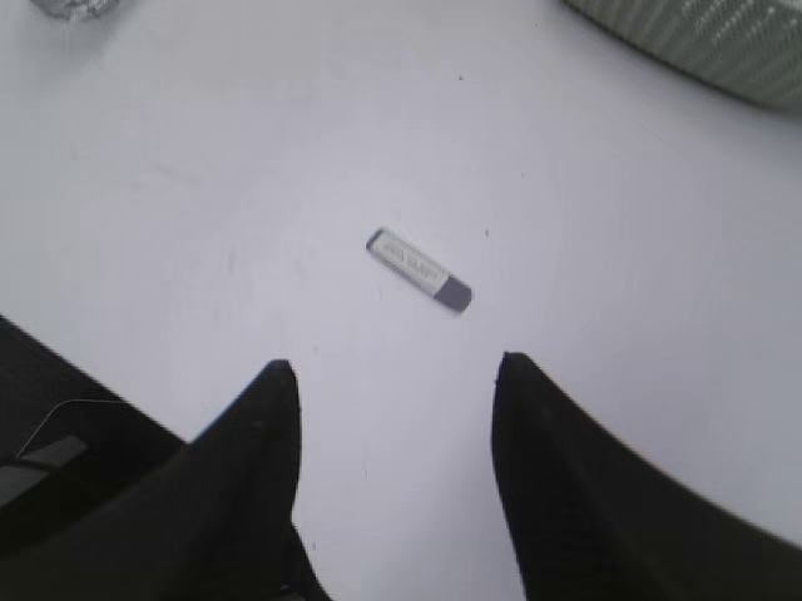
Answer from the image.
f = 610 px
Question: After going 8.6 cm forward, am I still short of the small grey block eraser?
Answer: Yes

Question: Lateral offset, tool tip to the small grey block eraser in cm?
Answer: 1.6 right

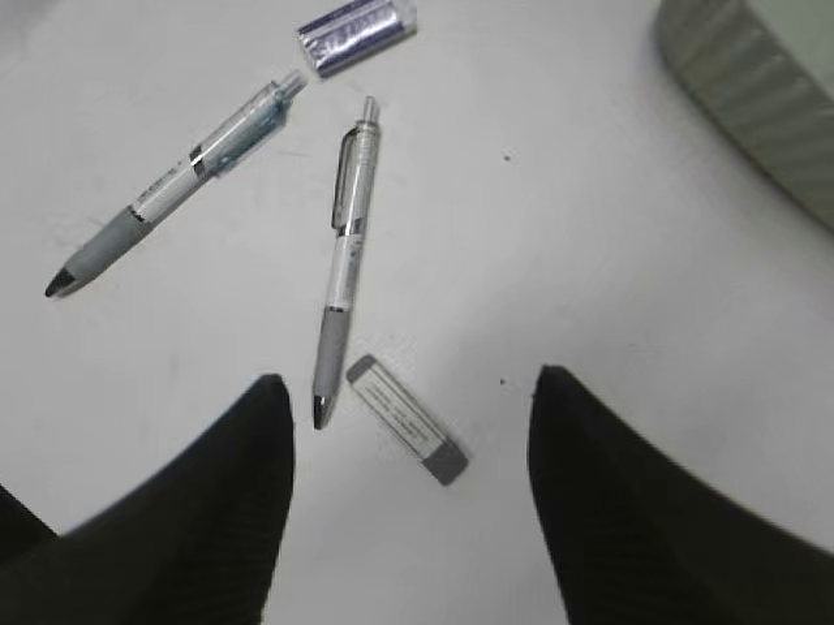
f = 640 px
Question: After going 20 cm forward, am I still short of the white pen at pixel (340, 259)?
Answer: No

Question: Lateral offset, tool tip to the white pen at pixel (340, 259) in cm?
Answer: 2.8 left

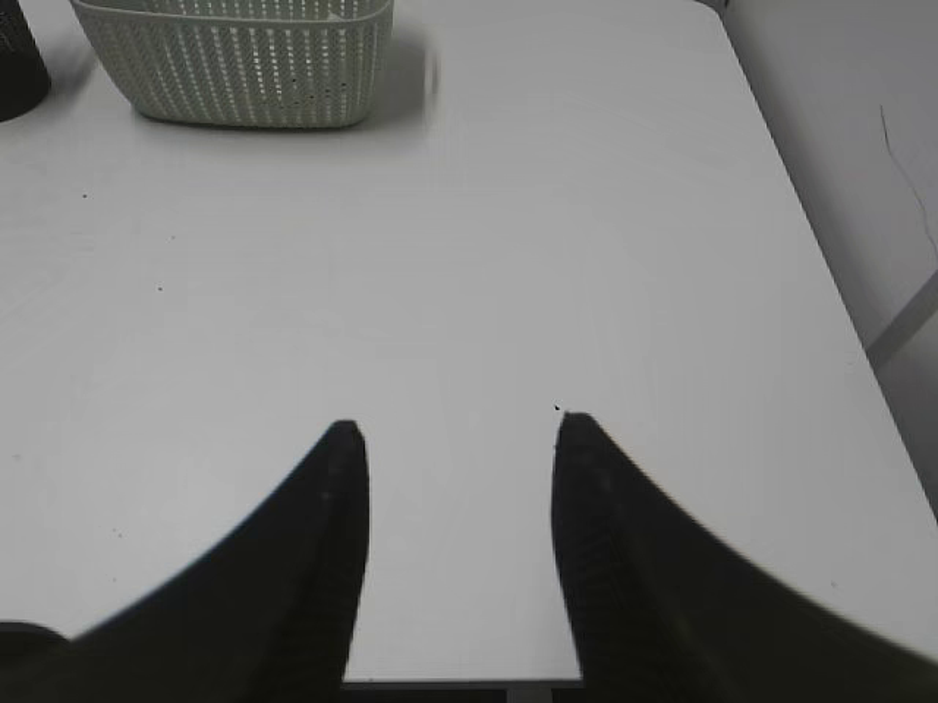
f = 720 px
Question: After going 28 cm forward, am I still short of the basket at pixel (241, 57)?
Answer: Yes

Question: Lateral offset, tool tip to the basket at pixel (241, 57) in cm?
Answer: 13.3 left

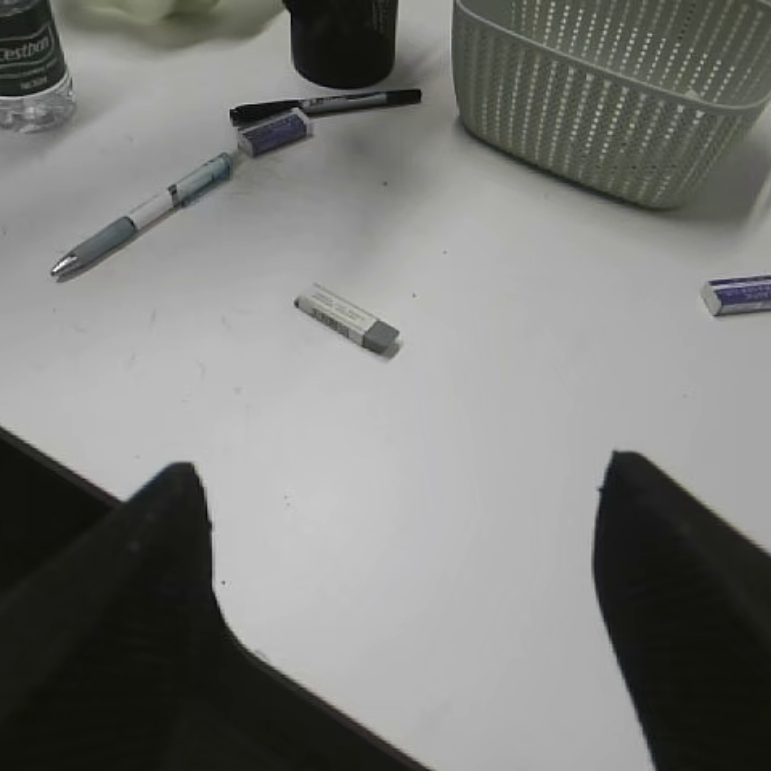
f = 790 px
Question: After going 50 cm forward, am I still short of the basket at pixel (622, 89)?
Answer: No

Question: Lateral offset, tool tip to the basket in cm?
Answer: 12.8 right

